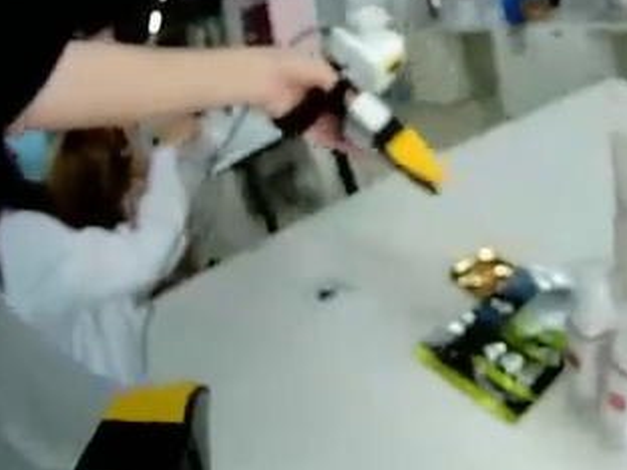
The distance between the lens and the blue-green sachet pack at x=495, y=346 is 32.8 centimetres.
Measured from the camera, the point at x=384, y=129 is 36.2 centimetres away.
Of the gold foil packet at x=477, y=274 and the point at x=503, y=59, the one farther from the camera is the point at x=503, y=59.
